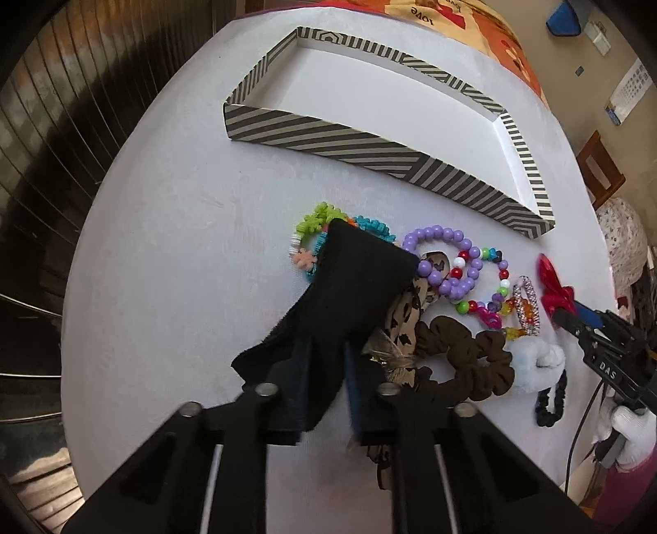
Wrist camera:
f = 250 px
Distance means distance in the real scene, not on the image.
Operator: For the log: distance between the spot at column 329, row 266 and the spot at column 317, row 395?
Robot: around 2.5 inches
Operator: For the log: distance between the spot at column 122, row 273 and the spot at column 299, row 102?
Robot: around 8.0 inches
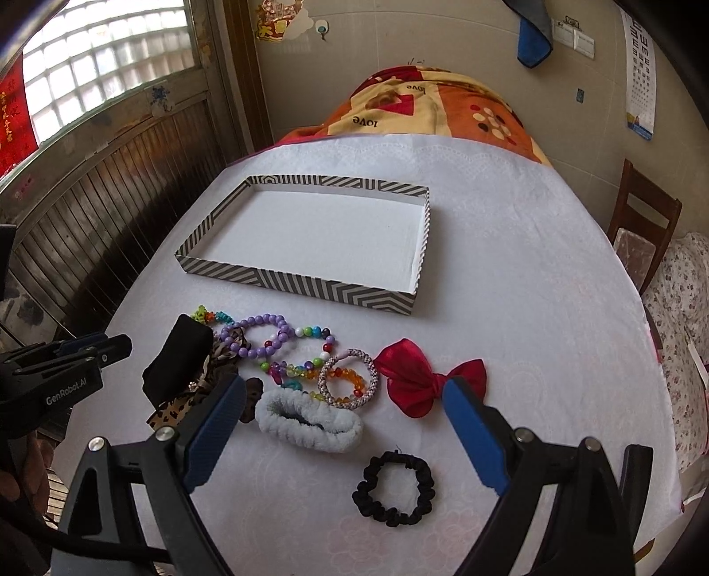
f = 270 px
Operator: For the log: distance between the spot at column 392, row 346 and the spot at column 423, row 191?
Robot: around 10.6 inches
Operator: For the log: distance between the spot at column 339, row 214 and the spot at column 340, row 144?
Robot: around 7.6 inches
